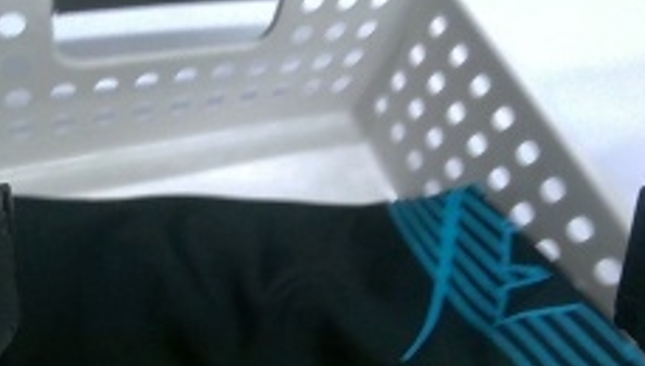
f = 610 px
Prompt: Give the 3D distance separating pixel (x=530, y=274) and pixel (x=415, y=313). Tell me briefly.
Response: It's about 0.04 m.

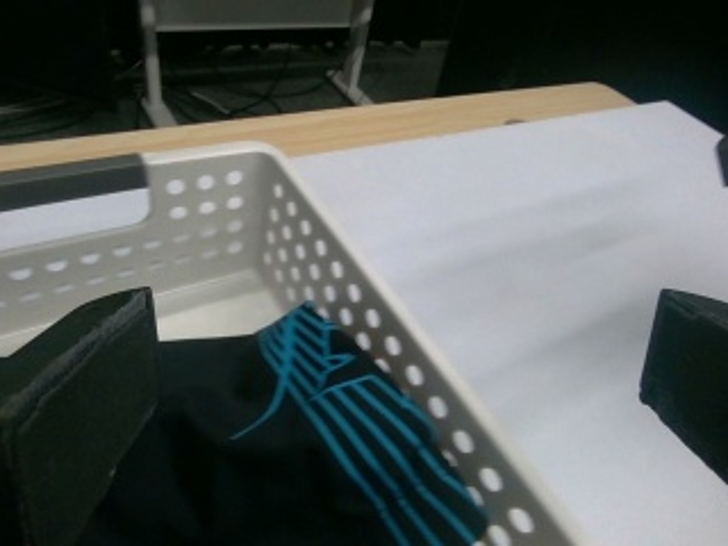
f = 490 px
Prompt: Give the 3D distance separating pixel (x=649, y=324) and pixel (x=408, y=376). Tell me briefly.
Response: It's about 0.24 m.

